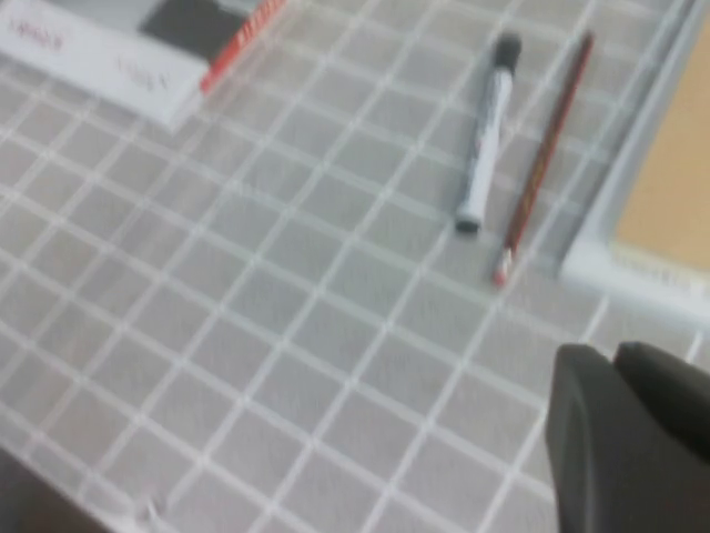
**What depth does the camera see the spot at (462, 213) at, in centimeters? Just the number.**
38.5

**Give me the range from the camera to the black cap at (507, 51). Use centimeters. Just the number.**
43.5

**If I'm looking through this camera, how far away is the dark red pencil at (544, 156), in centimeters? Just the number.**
40.1

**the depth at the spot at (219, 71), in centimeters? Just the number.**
47.7

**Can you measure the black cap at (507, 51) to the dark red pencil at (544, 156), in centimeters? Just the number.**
8.2

